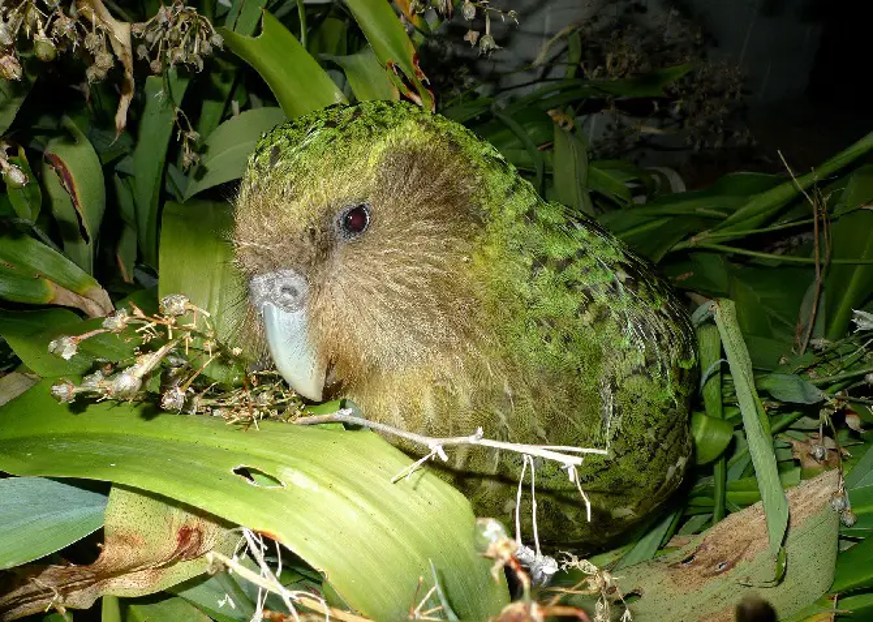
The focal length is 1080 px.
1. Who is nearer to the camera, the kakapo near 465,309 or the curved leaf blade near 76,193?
kakapo
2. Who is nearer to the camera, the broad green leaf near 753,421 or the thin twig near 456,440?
thin twig
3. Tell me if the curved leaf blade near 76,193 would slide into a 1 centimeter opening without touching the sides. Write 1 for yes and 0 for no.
0
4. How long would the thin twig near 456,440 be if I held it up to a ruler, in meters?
0.095
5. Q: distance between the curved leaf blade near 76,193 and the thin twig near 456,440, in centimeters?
25.3
